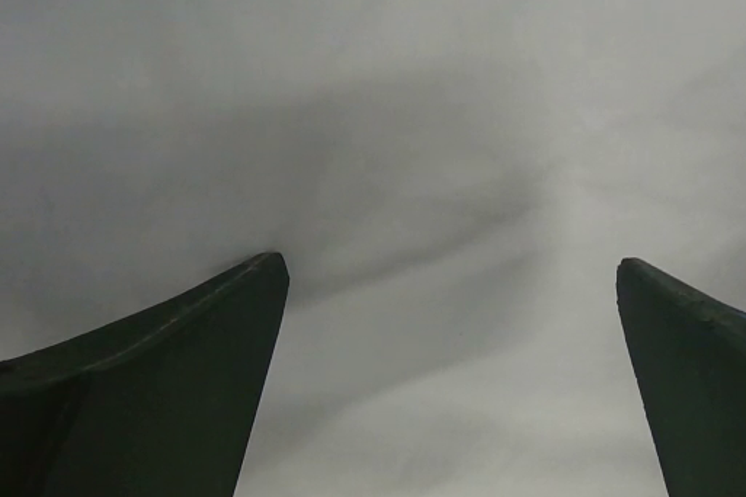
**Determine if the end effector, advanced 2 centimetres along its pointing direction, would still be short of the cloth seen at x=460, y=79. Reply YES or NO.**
YES

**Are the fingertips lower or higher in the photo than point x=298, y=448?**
higher

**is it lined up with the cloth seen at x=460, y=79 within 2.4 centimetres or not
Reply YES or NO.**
NO

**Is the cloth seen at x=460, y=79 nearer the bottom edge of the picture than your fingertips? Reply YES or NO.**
NO

